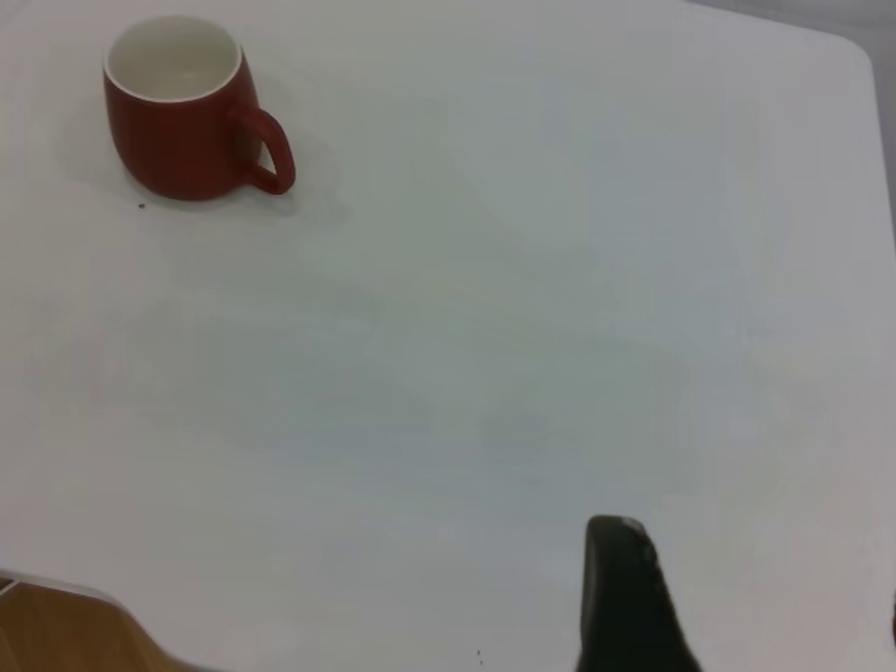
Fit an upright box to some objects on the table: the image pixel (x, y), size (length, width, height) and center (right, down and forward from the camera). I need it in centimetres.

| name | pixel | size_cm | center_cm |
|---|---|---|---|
| red mug | [185, 116] | [11.1, 8.3, 9.0] | [-15.6, -14.3, 56.1] |

